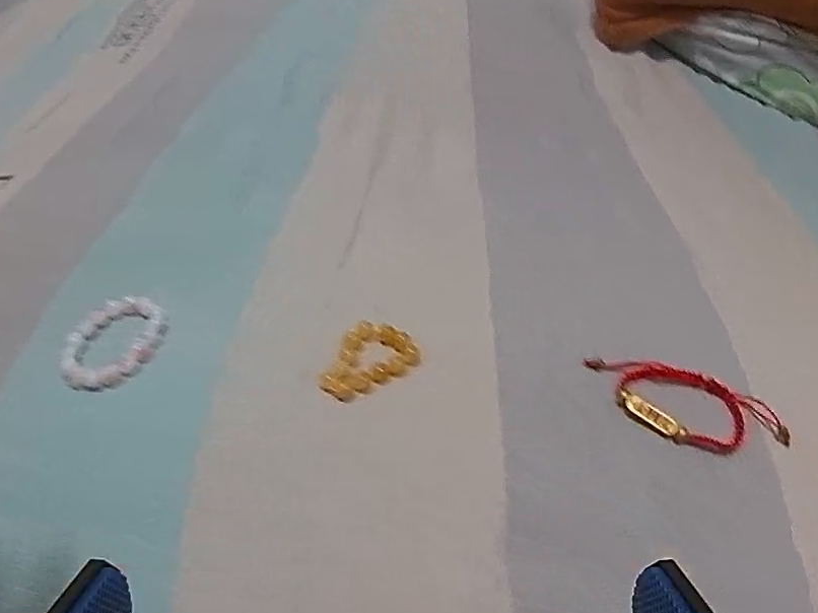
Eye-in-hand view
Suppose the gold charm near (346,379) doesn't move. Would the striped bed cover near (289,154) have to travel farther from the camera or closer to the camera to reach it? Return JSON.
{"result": "closer"}
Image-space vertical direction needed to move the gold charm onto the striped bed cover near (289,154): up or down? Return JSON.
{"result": "up"}
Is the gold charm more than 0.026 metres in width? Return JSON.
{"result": true}
